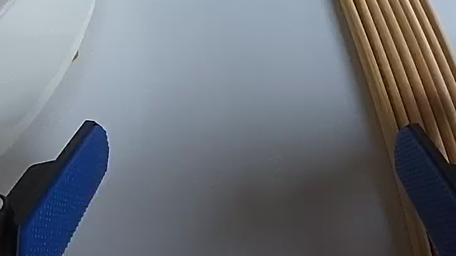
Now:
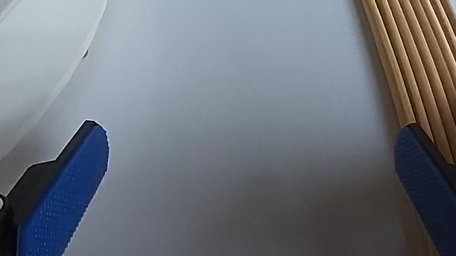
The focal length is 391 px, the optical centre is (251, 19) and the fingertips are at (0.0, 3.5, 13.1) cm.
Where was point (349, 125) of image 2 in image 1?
[334, 120]
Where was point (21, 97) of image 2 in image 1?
[15, 98]
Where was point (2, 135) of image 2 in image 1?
out of view
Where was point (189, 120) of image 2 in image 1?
[176, 118]
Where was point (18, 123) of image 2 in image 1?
[12, 124]
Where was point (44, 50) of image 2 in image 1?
[36, 53]
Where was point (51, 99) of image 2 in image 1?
[43, 101]
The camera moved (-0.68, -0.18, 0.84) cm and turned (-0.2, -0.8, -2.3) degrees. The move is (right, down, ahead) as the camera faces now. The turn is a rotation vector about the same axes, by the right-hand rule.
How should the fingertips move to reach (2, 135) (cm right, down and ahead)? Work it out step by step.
Match in image 1: out of view, so can't triangulate
Depth ≈ 11.2 cm
Right of the camera ≈ -8.7 cm
Down from the camera ≈ 4.1 cm
Offset = (right, down, depth) − fingertips = (-8.7, 4.1, 11.2) − (0.0, 3.5, 13.1) = (-8.7, 0.6, -1.9) cm
Between the fingers? no
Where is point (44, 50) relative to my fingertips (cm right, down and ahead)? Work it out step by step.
Match in image 1: (36, 53)
Lens distortion: too large to triangulate
Depth ≈ 11.3 cm
Right of the camera ≈ -6.7 cm
Down from the camera ≈ 1.0 cm
Offset = (right, down, depth) − fingertips = (-6.7, 1.0, 11.3) − (0.0, 3.5, 13.1) = (-6.7, -2.5, -1.8) cm
Between the fingers? no
